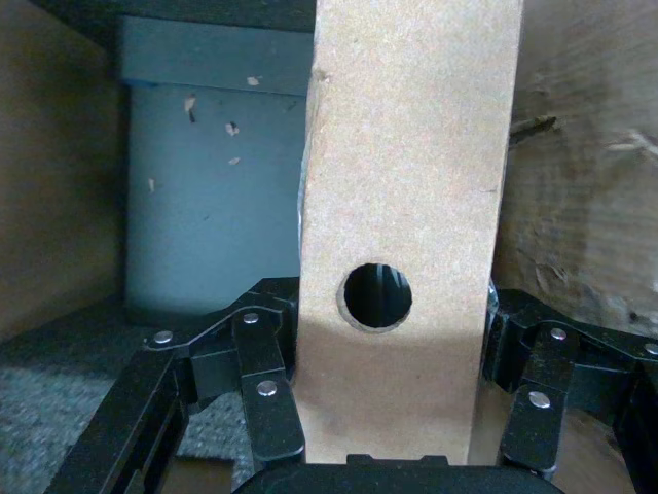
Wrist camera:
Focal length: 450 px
distance camera point (20, 89)
Measure in metres.
0.280
What's the camera depth reading for point (282, 135) in metres?
0.318
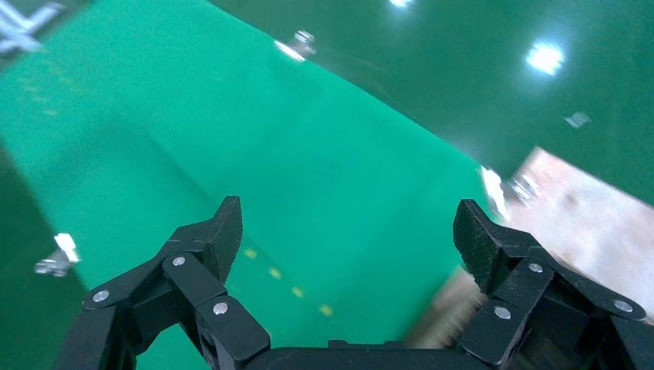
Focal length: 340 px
distance camera point (368, 92)
Measure in metres.
0.593
What's the camera depth reading for point (163, 225) in metres?
0.614
